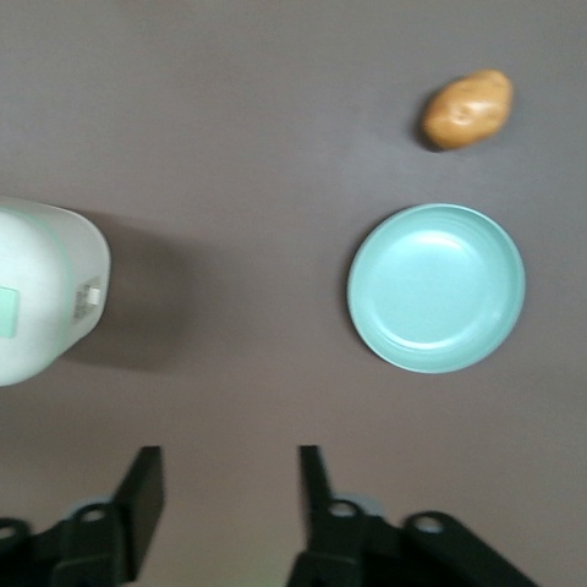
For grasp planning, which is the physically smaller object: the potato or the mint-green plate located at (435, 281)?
the potato
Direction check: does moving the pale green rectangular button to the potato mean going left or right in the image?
right
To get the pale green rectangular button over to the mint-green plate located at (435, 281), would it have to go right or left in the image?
right
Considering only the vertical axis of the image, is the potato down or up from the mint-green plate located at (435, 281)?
up
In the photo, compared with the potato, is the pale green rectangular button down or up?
down
